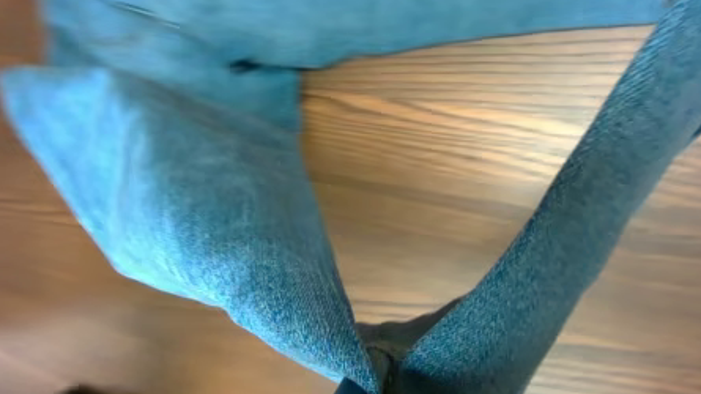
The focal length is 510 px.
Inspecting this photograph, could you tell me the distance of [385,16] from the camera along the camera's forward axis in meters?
0.441

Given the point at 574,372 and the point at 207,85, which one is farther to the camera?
the point at 207,85

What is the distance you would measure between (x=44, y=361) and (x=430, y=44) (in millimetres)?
587

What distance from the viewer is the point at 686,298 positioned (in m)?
0.355

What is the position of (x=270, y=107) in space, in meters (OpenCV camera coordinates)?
(-0.074, -0.082, 0.481)

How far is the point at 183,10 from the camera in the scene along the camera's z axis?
511mm

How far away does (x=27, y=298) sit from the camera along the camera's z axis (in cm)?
63.9

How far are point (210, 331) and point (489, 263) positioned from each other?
0.969 feet

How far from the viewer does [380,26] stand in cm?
44.2

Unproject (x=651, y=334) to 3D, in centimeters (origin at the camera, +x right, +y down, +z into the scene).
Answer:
(22.5, 10.3, 36.5)

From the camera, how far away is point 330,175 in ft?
1.532

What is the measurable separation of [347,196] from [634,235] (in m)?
0.235

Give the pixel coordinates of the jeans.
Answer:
[523, 295]

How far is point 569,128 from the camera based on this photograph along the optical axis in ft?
1.260

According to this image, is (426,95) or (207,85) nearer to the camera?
(426,95)

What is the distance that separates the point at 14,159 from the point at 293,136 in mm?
386

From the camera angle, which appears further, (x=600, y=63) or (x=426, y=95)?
(x=426, y=95)

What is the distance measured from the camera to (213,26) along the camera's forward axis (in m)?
0.500
